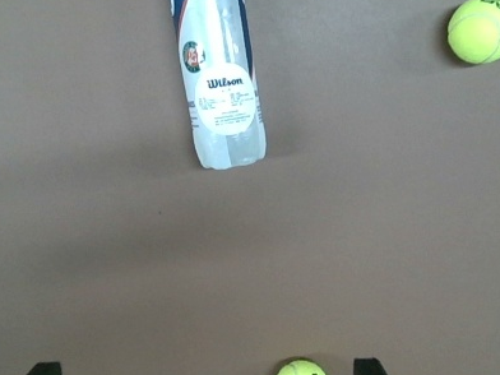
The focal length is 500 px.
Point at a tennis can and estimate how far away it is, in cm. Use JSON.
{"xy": [213, 56], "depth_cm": 47.4}
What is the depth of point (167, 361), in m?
0.63
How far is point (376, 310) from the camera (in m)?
0.61
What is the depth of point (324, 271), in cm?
59.8
